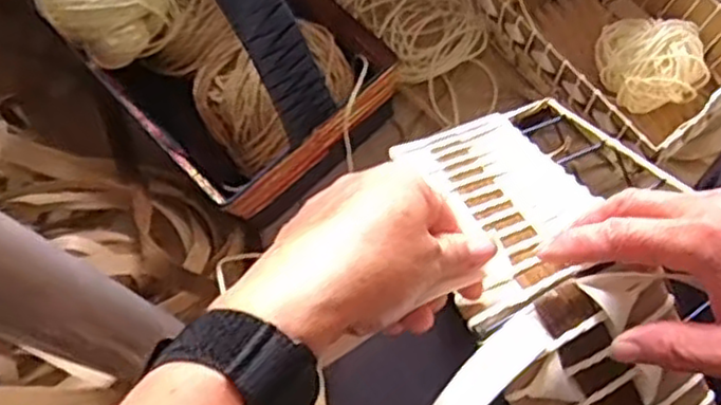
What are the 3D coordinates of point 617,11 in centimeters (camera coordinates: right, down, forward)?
(39.5, -29.3, 107.0)

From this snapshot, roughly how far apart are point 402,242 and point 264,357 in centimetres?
7.3

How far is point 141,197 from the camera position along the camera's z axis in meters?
0.941

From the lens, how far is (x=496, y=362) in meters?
0.368

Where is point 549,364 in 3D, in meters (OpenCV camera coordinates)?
(0.096, 0.081, 0.372)

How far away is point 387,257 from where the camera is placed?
0.994 feet

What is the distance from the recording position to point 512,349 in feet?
1.213

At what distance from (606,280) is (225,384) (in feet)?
0.665

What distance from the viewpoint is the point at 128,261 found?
0.934 metres

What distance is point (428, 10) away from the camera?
1.106 m

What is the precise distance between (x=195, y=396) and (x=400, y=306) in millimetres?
88

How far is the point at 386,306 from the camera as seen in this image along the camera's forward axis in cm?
30.6

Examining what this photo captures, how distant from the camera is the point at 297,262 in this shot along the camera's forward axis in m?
0.291

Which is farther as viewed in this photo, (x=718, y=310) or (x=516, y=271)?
(x=516, y=271)

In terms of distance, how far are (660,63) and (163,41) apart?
661mm

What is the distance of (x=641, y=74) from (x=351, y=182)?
0.685m

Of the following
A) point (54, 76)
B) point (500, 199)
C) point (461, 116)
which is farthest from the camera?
point (54, 76)

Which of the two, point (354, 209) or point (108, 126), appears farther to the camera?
point (108, 126)

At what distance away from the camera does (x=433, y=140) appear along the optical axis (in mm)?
650

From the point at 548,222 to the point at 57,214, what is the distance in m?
0.840

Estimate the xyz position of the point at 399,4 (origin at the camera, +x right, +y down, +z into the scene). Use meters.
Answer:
(0.060, -0.298, 1.108)

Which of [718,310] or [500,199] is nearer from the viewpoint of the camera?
[718,310]

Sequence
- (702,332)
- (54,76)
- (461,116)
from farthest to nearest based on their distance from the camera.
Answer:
(54,76), (461,116), (702,332)
